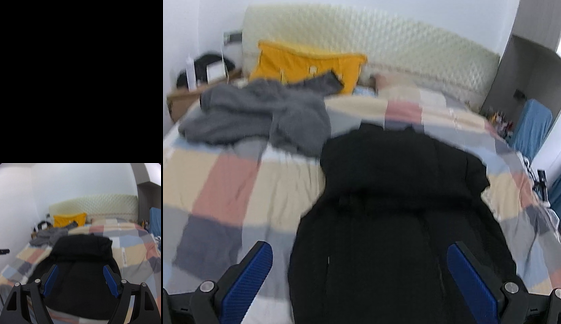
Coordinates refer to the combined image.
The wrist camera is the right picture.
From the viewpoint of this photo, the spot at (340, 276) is 12.4 inches away.
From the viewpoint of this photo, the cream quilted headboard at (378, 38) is 43.0 inches away.
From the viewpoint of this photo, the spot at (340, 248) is 14.5 inches away.
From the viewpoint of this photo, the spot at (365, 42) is 43.2 inches away.
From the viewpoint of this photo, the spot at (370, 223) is 16.6 inches away.
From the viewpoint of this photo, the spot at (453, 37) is 42.1 inches away.
